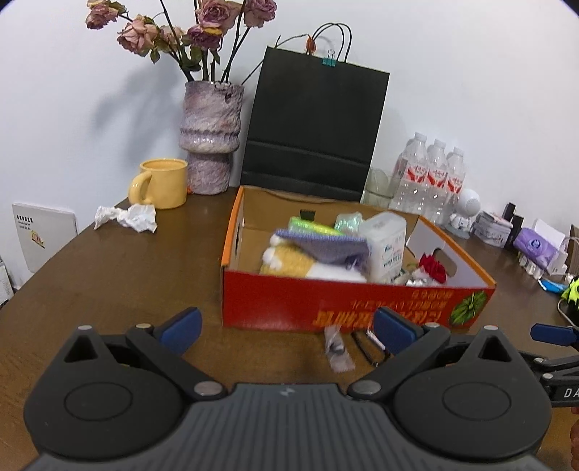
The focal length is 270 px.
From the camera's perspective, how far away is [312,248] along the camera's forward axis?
0.885ft

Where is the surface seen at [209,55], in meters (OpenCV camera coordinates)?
(-0.170, -0.405, 0.464)

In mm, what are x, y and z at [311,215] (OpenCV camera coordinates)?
(26, -31, 303)

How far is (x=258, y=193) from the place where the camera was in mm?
417

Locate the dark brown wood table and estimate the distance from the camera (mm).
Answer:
[119,275], 280 mm

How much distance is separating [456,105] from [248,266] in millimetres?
668

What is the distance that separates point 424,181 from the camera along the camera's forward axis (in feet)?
1.96

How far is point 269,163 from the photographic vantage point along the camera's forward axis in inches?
20.52

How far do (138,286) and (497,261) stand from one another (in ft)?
2.50

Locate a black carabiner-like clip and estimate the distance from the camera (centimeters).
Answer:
(366,346), 25.5 centimeters

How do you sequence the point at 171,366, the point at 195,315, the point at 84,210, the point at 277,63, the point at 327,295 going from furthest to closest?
the point at 84,210 > the point at 277,63 > the point at 327,295 > the point at 195,315 > the point at 171,366

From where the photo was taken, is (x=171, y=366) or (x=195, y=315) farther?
(x=195, y=315)

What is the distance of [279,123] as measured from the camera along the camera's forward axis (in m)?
0.49

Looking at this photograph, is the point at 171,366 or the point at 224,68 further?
the point at 224,68

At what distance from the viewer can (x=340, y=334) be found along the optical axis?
9.85 inches

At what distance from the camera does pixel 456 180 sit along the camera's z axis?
1.936 feet

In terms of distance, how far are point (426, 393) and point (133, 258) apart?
1.165 ft

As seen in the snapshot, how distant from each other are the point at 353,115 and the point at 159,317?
0.48m

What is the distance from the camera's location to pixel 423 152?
1.907ft
